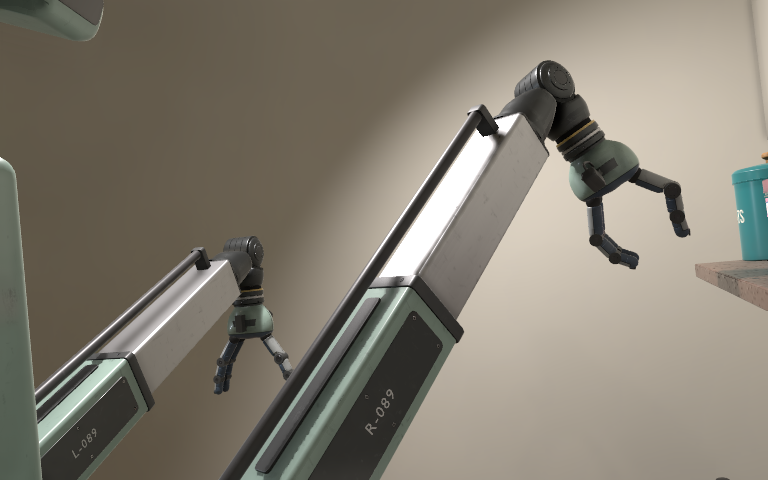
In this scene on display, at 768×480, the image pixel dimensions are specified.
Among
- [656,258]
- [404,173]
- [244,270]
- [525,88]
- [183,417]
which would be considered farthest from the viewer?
[183,417]

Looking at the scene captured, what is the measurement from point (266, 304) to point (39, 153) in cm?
98.0

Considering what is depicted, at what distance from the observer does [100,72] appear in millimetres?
2187

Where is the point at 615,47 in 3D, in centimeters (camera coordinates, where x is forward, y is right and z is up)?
(168.4, 57.7, 48.0)

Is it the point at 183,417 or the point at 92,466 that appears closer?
the point at 92,466

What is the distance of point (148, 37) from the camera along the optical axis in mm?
2127

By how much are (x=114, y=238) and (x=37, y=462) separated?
1755 millimetres

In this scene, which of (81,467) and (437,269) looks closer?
(437,269)

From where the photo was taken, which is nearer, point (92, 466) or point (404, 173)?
point (92, 466)

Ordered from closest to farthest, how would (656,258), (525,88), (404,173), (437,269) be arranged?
(437,269) → (525,88) → (656,258) → (404,173)

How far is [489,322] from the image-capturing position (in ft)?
5.869

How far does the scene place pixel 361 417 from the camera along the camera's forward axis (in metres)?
0.591

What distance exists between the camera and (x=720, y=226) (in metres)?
1.611

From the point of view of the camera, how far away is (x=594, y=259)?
170.3 centimetres

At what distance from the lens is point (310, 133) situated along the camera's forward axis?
195.1 cm

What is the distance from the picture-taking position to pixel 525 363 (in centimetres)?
175.9

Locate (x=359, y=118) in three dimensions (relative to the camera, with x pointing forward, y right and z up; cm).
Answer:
(190.2, -6.9, 34.2)

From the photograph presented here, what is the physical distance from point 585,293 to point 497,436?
444mm

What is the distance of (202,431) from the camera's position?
6.802ft

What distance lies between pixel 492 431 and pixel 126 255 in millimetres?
1257

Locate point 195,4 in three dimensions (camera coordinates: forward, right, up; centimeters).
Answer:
(207.1, -57.8, 72.2)

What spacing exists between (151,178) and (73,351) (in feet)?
2.105

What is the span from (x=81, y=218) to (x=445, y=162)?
1813 millimetres
